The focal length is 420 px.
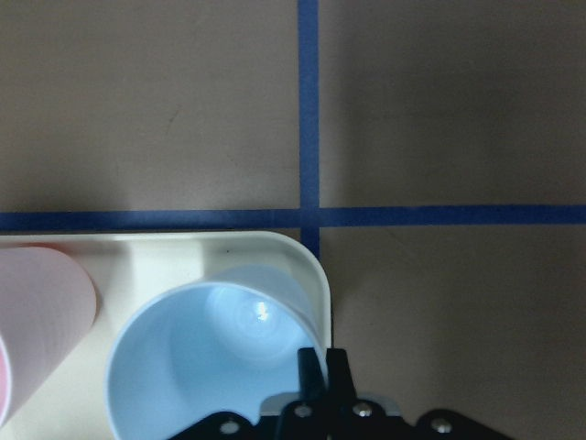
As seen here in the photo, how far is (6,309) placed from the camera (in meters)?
0.159

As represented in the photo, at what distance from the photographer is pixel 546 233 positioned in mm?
224

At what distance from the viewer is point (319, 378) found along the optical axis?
0.133 m

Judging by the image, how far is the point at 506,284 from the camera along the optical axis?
0.228 m

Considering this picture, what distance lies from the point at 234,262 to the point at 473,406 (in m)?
0.156

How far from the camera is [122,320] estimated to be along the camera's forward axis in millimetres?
231

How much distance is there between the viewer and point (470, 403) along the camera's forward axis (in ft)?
0.775

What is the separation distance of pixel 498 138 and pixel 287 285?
0.135 metres

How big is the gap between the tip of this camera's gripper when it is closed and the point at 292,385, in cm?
4.4

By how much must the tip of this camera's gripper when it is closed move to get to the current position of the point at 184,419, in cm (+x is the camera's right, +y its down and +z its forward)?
(-5.8, 2.3, 1.2)

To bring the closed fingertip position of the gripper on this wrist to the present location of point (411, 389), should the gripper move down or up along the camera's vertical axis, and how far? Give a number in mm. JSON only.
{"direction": "down", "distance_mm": 37}

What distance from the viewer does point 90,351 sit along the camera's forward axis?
23.4cm

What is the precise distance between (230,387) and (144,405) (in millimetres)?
46

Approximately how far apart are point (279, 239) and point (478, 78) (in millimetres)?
131

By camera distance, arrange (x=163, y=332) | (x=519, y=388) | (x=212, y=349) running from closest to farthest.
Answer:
(x=163, y=332) < (x=212, y=349) < (x=519, y=388)

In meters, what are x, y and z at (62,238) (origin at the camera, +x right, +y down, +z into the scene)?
(-0.119, 0.010, 0.215)

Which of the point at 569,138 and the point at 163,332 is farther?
the point at 569,138

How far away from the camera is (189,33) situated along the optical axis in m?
0.219

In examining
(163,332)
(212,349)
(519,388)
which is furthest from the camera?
(519,388)

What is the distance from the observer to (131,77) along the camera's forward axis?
0.223m

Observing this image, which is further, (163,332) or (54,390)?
(54,390)

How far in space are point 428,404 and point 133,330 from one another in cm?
16.9

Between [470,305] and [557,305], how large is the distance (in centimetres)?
4.6

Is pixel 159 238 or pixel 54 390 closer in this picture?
pixel 159 238

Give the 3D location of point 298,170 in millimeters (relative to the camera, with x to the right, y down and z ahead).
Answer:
(1, -26, 227)

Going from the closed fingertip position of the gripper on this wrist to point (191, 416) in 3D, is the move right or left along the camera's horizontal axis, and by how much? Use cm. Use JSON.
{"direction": "left", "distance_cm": 5.5}

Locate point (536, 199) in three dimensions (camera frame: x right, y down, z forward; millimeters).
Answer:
(126, -11, 222)
